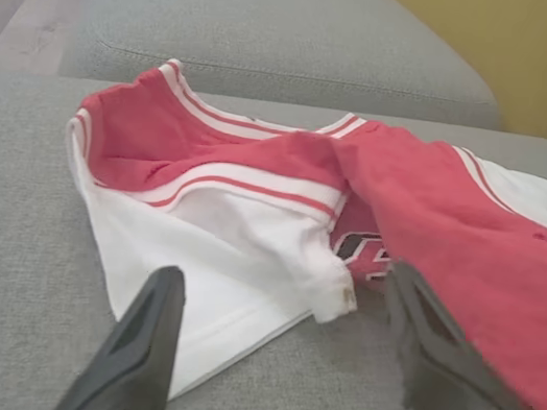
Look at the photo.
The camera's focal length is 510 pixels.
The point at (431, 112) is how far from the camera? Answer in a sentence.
The point at (431, 112) has a depth from the camera of 63.7 cm.
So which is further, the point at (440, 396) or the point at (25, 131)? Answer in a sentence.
Between the point at (440, 396) and the point at (25, 131), the greater distance from the camera belongs to the point at (25, 131).
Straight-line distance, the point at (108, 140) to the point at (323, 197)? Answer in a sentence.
The point at (323, 197) lies at a distance from the point at (108, 140) of about 10.6 cm.
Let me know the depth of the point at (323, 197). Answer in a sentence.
Relative to the camera, the point at (323, 197) sits at a depth of 23.2 cm.
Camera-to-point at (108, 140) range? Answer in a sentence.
The distance between the lens and the point at (108, 140) is 24.7 cm.
